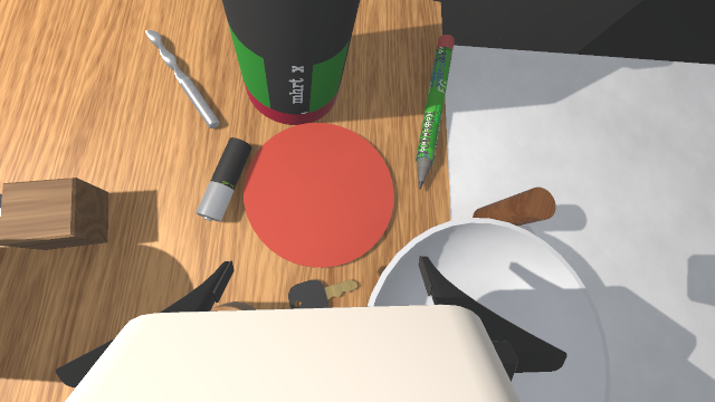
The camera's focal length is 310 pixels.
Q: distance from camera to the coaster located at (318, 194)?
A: Approx. 20 cm
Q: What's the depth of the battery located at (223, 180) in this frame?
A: Approx. 18 cm
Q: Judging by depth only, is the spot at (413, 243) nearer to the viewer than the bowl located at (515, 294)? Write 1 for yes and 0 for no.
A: 1
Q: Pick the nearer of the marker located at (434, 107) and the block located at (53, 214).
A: The block
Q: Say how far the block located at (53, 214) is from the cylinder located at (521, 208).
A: Approx. 24 cm
